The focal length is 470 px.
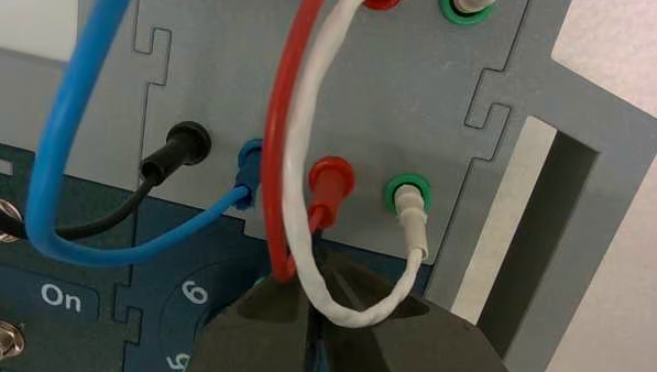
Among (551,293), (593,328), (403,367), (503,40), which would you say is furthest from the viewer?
(593,328)

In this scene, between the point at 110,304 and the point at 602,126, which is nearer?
the point at 602,126

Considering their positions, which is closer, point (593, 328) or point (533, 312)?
point (533, 312)

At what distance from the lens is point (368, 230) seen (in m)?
0.150

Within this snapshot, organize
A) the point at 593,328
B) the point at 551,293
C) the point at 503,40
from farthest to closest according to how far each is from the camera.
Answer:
the point at 593,328 > the point at 551,293 > the point at 503,40

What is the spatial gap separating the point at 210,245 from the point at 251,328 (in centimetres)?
7.9

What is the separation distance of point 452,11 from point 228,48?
62 millimetres

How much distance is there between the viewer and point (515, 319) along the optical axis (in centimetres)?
16.2

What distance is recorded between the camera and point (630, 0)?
0.202 metres

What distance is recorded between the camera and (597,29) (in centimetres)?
20.6

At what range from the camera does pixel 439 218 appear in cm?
14.7

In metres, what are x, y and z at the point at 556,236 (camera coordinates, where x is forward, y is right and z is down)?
(0.149, 0.069, 0.015)

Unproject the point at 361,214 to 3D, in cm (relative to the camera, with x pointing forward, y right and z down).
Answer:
(14.8, 1.0, 0.9)

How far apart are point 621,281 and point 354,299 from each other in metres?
0.204

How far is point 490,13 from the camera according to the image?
127mm

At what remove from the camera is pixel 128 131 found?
0.144m

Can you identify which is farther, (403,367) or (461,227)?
(461,227)

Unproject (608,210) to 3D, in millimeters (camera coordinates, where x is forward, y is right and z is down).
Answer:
(143, 81, 7)

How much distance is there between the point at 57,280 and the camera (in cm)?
16.4

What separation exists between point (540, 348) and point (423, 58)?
103mm

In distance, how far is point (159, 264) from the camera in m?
0.159

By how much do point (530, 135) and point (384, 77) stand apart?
0.121m

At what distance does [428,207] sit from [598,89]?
5.5 cm
